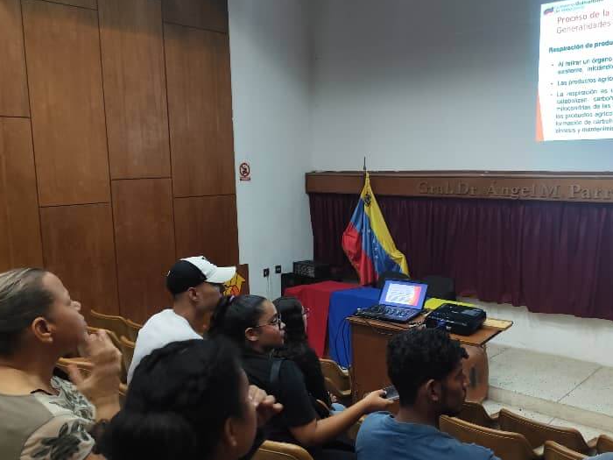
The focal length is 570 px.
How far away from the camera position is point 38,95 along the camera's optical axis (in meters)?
4.30

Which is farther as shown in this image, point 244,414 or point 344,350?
point 344,350

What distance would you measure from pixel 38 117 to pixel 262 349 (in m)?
3.13

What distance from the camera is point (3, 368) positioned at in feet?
4.35

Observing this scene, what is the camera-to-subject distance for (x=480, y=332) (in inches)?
129

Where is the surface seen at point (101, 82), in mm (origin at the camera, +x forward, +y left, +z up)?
(4650, 1641, 1176)

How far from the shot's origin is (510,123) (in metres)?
4.86

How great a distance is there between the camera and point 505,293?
493 centimetres

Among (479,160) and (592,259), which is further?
(479,160)

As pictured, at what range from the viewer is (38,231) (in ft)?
14.2

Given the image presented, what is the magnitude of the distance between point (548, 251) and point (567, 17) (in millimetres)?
1805

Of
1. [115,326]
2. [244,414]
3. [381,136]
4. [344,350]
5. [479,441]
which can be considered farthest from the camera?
[381,136]

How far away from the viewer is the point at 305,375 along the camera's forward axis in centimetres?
214

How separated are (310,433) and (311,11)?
542cm

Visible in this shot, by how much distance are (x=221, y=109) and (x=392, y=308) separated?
2833mm

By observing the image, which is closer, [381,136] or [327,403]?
[327,403]

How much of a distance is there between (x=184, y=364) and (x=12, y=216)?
3840 mm

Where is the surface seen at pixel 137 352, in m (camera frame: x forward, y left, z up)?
(2.13, 0.63, -0.46)

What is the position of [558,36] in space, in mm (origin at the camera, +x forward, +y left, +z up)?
(4278, -1912, 1466)

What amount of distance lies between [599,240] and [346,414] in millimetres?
3278

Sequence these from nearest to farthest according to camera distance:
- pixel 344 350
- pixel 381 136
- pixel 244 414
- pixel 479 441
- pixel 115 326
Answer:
pixel 244 414 → pixel 479 441 → pixel 115 326 → pixel 344 350 → pixel 381 136

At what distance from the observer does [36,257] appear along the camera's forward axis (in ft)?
14.2

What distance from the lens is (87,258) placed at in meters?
4.62
